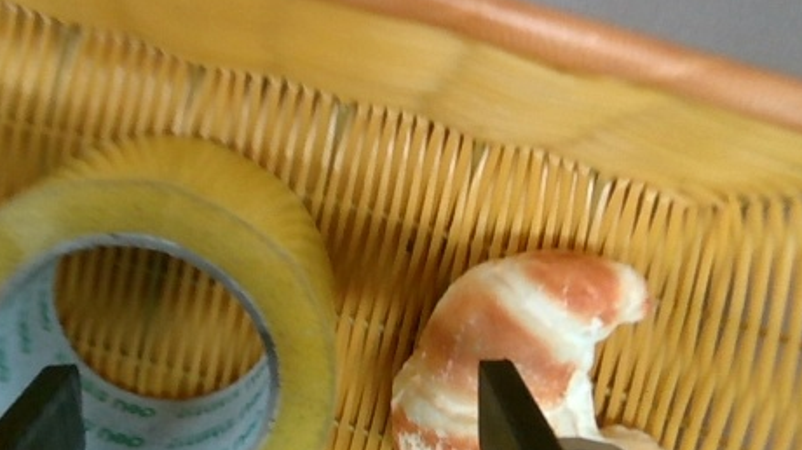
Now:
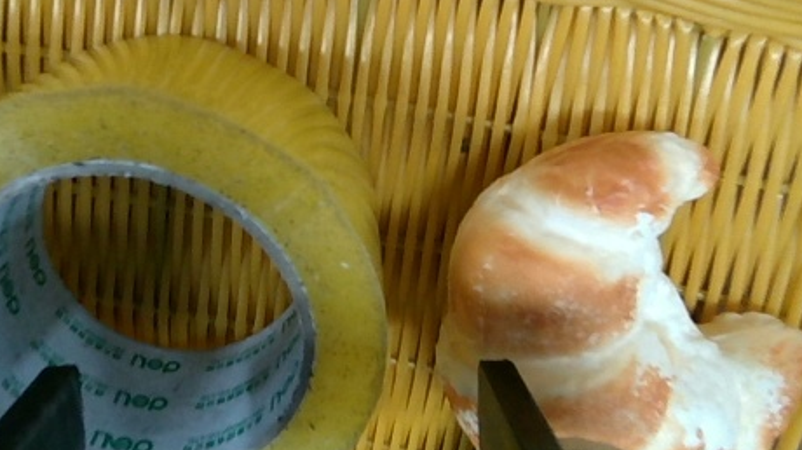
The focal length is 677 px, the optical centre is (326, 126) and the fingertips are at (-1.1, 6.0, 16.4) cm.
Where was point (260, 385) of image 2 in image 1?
[225, 431]
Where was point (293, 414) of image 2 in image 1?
out of view
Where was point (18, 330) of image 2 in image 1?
[28, 367]
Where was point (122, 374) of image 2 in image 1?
[106, 414]
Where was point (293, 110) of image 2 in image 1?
[278, 205]
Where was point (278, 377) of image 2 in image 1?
[241, 424]
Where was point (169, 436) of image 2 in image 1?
out of view
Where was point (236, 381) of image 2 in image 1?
[203, 427]
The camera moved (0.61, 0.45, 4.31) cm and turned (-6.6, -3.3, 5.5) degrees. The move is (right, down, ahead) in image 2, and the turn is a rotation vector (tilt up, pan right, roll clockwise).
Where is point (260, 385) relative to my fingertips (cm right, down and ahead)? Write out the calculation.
In image 1: (225, 431)
Lens distortion: small
Corrected for the turn = (225, 431) rotated by (6.6, 3.3, -5.5) degrees = (293, 346)
Disparity in y = 346 - 385 = -39 px
Pixels from centre = 346 - 126 = 220 px
Depth = (focal length × move down - pixels from centre × move ahead) / disparity = (677 × 0.45 - 220 × 4.31) / (-39) = (304.65 - 948.2) / (-39) = -643.55 / (-39) = 16.5 cm
Right of the camera = (x - centre x) × depth / focal length = (260 - 326) × 16.5 / 677 = -1.6 cm
Down from the camera = (y - centre y) × depth / focal length = (385 - 126) × 16.5 / 677 = 6.3 cm
Offset = (right, down, depth) - fingertips = (-1.6, 6.3, 16.5) - (-1.1, 6.0, 16.4) = (-0.5, 0.3, 0.1) cm
Between the fingers? yes
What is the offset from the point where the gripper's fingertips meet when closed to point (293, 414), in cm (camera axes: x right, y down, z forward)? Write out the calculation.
In image 1: out of view, so can't triangulate
Estimated depth ≈ 14.7 cm
Right of the camera = (x - centre x) × depth / focal length = (293 - 326) × 14.7 / 677 = -0.7 cm
Down from the camera = (y - centre y) × depth / focal length = (414 - 126) × 14.7 / 677 = 6.3 cm
Offset = (right, down, depth) - fingertips = (-0.7, 6.3, 14.7) - (-1.1, 6.0, 16.4) = (0.4, 0.3, -1.7) cm
Between the fingers? yes
